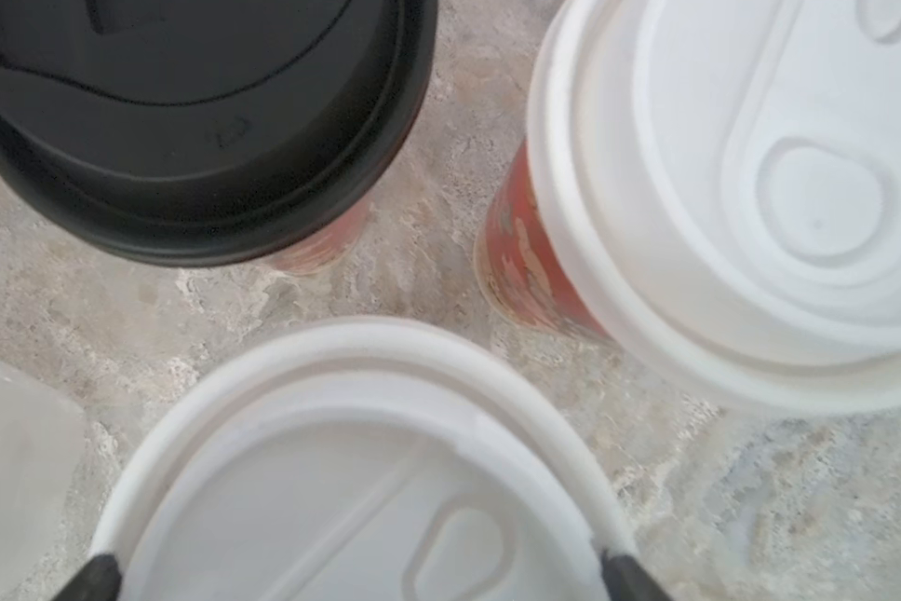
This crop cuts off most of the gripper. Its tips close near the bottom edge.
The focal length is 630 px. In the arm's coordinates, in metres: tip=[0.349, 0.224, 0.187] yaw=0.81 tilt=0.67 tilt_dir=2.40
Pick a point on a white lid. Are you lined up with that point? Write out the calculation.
White lid: at (340, 528)
Going straight down, the gripper lands at: (377, 591)
Gap right in the image ≈ -0.005 m
Gap up in the image ≈ 0.010 m
Image right, in the arm's axes = (cos(yaw), sin(yaw)) = (cos(0.81), sin(0.81)) = (0.689, 0.724)
Image up, in the arm's axes = (-sin(yaw), cos(yaw)) = (-0.724, 0.689)
Move = gap right × image right + gap up × image up = -0.005 × (0.689, 0.724) + 0.010 × (-0.724, 0.689) = (-0.011, 0.003) m
Goal = tip + move = (0.349, 0.224) + (-0.011, 0.003) = (0.338, 0.227) m
Length of the move = √((-0.011)² + 0.003²) = 0.011 m
Lined up (within 0.02 m)? 0.011 < 0.02, so yes
